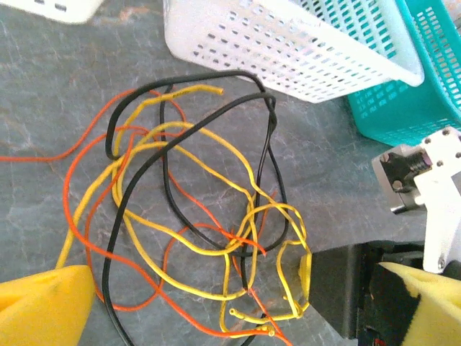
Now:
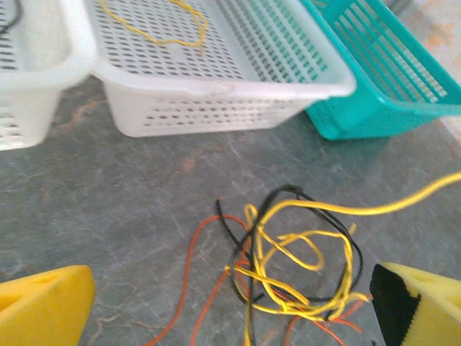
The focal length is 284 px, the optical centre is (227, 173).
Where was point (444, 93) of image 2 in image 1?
out of view
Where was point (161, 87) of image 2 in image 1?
out of view
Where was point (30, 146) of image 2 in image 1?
[68, 24]
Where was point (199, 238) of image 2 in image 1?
[220, 184]
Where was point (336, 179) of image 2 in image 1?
[360, 177]
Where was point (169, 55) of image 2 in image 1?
out of view
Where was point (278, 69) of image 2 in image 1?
hidden
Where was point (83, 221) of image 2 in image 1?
[106, 123]
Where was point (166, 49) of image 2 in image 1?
out of view
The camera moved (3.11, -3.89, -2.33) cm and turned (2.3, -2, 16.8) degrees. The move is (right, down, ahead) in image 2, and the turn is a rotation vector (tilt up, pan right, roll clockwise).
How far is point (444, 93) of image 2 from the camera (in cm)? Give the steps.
Same point in image 1: out of view, so can't triangulate
Depth by eye ≈ 43.6 cm
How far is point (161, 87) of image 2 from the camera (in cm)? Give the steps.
Same point in image 1: out of view, so can't triangulate
Depth by eye ≈ 17.8 cm
